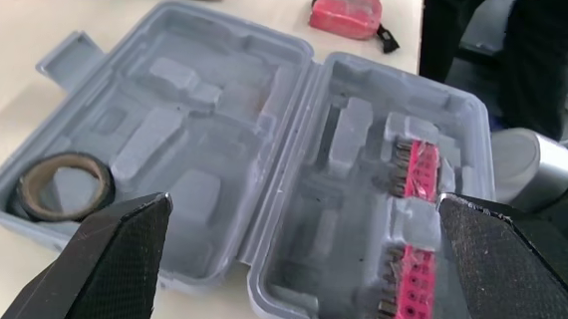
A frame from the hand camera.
**Question:** How much distance separates the camera from the dark tape roll located at 42,170, in mm?
**Answer:** Looks like 196mm.

**Question:** More than 100mm wide: is that true of the dark tape roll located at 42,170? (Y/N)
**Answer:** N

